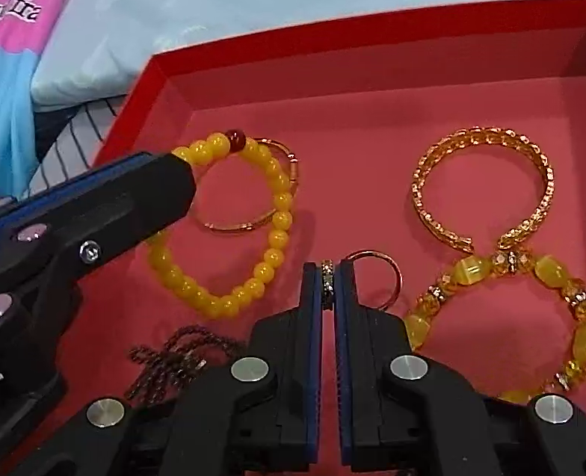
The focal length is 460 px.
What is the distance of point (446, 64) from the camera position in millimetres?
197

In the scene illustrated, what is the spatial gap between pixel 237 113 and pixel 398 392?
212mm

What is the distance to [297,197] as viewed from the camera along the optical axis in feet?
0.71

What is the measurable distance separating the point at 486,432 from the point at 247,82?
22.1 centimetres

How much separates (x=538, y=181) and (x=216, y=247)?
5.85 inches

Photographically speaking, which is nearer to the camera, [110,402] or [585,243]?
[110,402]

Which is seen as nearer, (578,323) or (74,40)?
(578,323)

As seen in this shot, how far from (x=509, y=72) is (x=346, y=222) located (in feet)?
0.34

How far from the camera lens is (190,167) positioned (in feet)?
0.42

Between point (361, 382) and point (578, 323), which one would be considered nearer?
point (361, 382)

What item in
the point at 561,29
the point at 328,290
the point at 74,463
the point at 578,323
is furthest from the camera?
the point at 561,29

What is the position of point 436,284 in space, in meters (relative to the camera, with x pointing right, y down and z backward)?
(0.053, 0.018, -0.167)

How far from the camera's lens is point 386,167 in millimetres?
204

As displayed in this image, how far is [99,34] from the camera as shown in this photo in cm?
30.8

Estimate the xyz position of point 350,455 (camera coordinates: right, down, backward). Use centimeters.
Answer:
(0.9, 3.7, -7.2)

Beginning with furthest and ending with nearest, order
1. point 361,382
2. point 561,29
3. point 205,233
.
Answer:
point 205,233 → point 561,29 → point 361,382

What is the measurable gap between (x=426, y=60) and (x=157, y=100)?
0.495 ft

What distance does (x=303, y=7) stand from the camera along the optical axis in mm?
232

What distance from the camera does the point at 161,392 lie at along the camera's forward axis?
0.19m

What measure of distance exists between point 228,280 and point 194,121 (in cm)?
11.2

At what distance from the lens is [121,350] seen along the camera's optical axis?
214 mm

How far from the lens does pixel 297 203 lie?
21.5 cm

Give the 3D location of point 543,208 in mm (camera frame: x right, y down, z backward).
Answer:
(94, -9, -158)
